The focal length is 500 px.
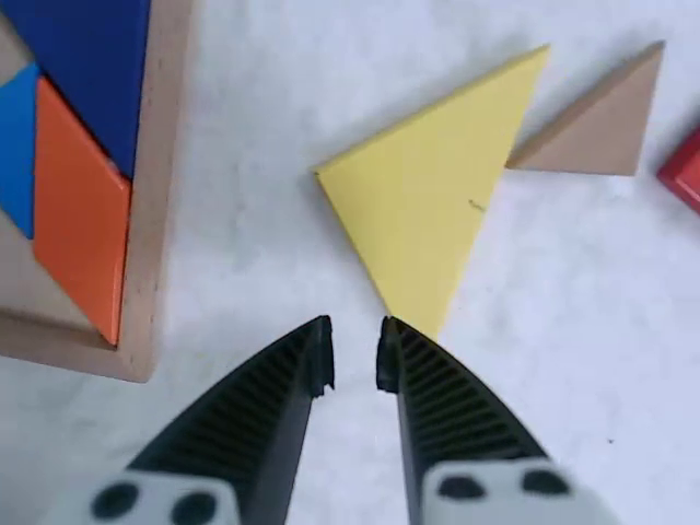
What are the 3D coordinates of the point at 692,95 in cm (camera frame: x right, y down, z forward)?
(9.2, -4.2, 13.1)

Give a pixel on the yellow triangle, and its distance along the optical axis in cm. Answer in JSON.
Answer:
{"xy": [439, 207], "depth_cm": 13.5}

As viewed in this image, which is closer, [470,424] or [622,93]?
[470,424]

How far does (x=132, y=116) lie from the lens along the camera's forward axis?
13.4 cm

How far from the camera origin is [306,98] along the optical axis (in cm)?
13.3

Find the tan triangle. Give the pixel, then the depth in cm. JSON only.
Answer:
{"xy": [603, 125], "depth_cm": 12.6}

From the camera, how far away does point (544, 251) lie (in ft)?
0.469

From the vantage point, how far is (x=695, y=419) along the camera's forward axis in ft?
0.516

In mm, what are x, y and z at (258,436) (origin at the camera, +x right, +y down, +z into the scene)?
(-15, 32, 89)

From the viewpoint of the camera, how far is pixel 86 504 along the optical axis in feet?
0.233

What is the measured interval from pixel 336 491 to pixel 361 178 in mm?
108

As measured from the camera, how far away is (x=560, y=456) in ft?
0.531

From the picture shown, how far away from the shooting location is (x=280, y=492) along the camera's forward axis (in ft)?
0.308

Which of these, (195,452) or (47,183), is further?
(47,183)

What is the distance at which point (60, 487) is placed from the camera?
0.172 m

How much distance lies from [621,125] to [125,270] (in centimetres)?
14.1

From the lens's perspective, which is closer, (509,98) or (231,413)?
(231,413)

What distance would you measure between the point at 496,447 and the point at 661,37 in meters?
0.113

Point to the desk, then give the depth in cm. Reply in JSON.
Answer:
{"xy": [275, 67], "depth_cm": 13.1}

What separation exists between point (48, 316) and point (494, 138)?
5.57 inches
